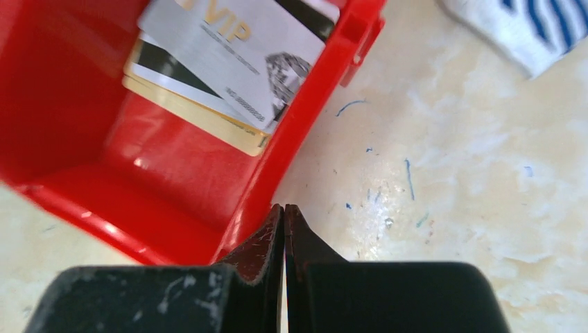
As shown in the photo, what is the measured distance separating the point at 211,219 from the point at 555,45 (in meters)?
0.21

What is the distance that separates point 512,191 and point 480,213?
0.070 ft

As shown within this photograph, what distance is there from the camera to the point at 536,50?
15.0 cm

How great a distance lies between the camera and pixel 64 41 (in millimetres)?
133

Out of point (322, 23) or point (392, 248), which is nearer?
point (322, 23)

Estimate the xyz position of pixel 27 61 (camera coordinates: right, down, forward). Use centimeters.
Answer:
(-11.3, -4.5, 12.5)

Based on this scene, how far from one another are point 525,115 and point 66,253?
29.7cm

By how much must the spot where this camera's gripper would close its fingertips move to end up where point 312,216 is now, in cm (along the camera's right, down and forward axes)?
(1.5, 0.9, 3.3)

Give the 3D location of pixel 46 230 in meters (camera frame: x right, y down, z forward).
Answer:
(-0.167, 0.042, 0.199)

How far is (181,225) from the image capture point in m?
0.17

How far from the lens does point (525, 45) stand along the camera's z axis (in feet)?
0.49

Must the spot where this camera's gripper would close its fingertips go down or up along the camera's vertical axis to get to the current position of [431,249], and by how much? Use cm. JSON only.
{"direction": "down", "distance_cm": 2.8}

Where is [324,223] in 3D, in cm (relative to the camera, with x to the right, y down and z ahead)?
(1.8, 3.3, 18.2)

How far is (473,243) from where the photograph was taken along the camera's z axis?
0.17 metres

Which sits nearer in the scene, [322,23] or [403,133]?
[322,23]

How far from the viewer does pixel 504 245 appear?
0.570 feet

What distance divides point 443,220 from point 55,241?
25.0 centimetres

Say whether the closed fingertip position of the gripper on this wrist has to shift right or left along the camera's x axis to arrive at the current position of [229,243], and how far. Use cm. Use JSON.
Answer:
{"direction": "left", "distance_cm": 2.5}

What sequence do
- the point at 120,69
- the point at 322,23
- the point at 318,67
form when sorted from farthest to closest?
the point at 120,69, the point at 322,23, the point at 318,67

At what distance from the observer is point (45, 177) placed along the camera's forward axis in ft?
0.51

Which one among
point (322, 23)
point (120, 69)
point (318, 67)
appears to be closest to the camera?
point (318, 67)

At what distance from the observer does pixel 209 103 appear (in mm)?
157

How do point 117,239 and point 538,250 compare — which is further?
point 538,250

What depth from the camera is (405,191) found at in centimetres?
17.6

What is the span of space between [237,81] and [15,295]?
8.60 inches

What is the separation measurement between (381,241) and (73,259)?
0.20 m

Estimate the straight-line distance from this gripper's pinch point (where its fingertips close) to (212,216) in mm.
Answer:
59
